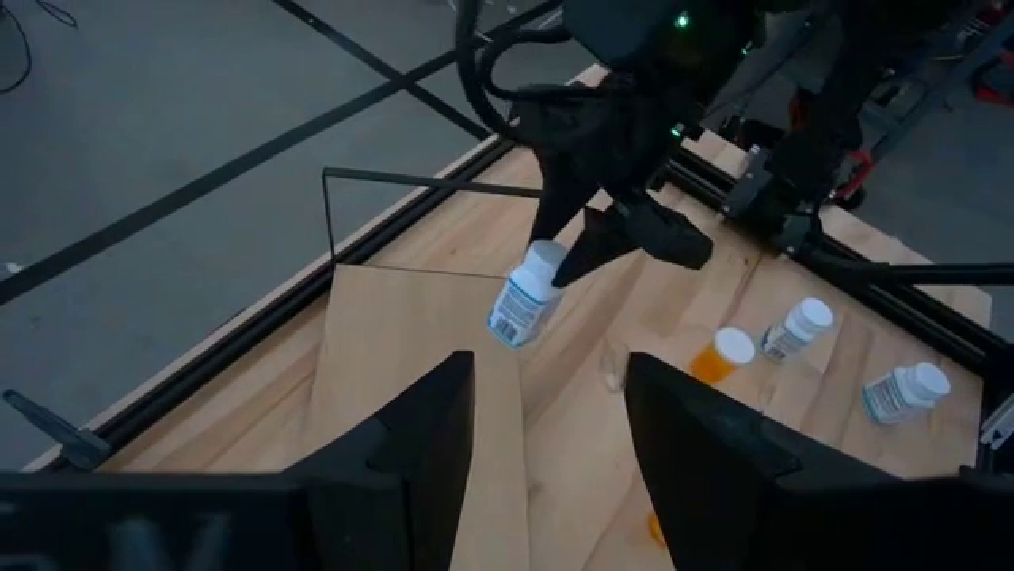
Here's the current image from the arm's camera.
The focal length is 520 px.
> Report the depth value at the white cap located at (734,343). Reply in plain English.
Roughly 56.8 centimeters from the viewpoint.
> The white bottle located at (529,298) — how wide is it in reality? Reply in plain English.
4.7 centimeters
